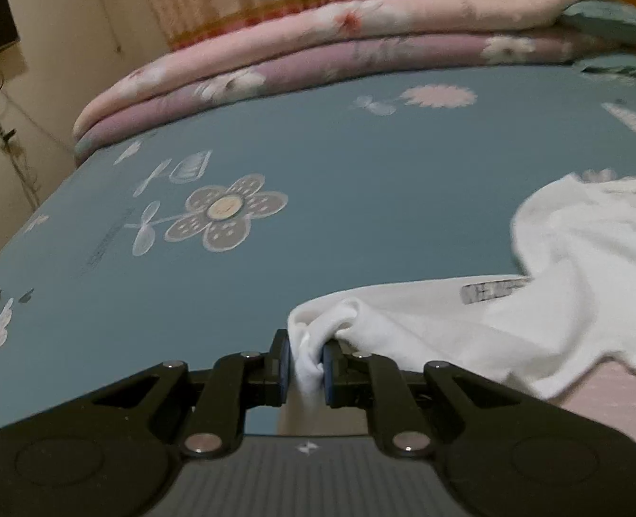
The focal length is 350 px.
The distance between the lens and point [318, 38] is 801 mm.
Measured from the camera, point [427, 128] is 530 mm away.
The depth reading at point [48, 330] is 385 mm.
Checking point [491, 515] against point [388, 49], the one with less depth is point [491, 515].
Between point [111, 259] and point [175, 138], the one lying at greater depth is point [175, 138].
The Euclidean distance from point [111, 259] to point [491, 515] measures 545 mm.
